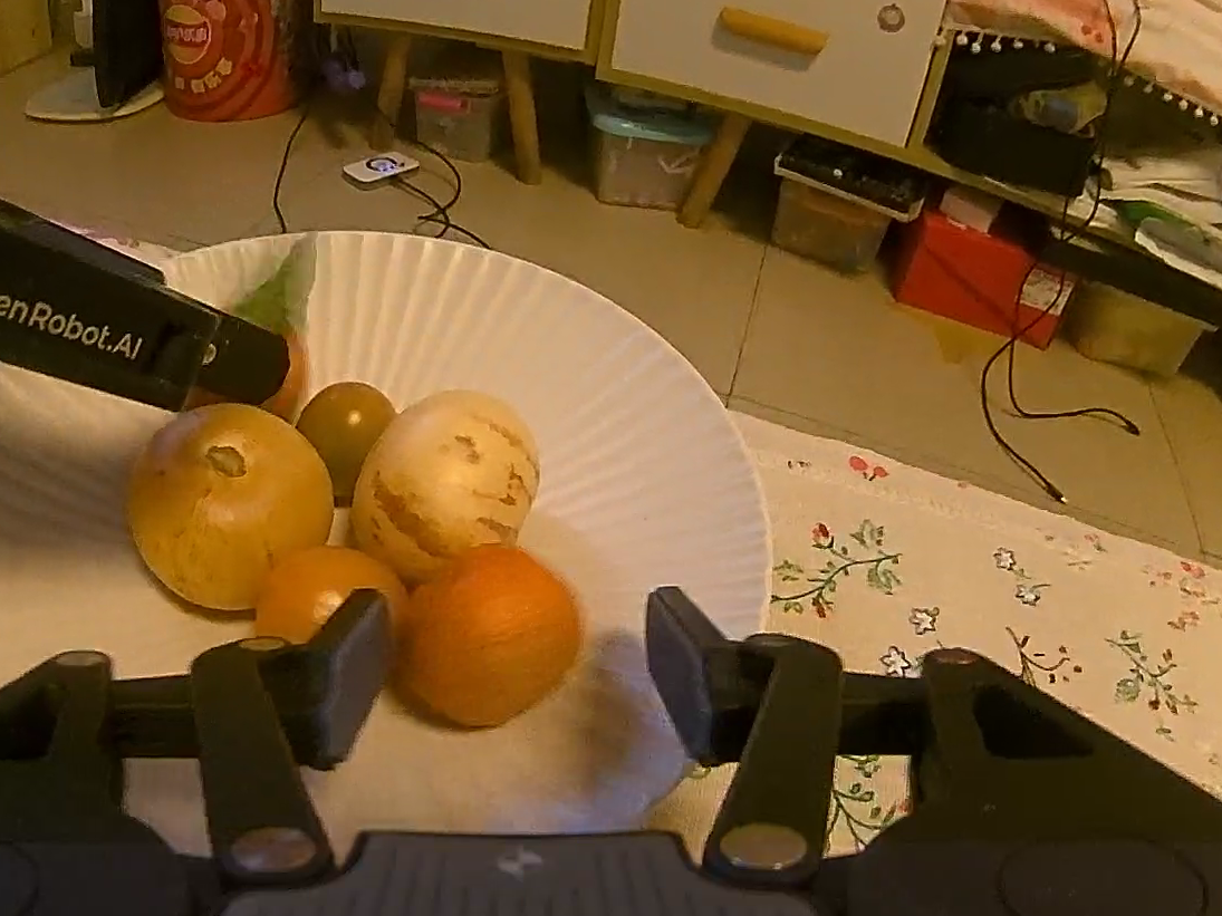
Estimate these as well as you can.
Query: Suppose a fan blew on the white plate at 23,565 from the side that faces away from the centre of the picture. Which way would it get pushed, left or right?
(A) right
(B) left
Result: (A)
Query: Say someone nudges the white plate at 23,565 straight away from the middle of the picture. Would it slide left or right?
(A) left
(B) right
Result: (A)
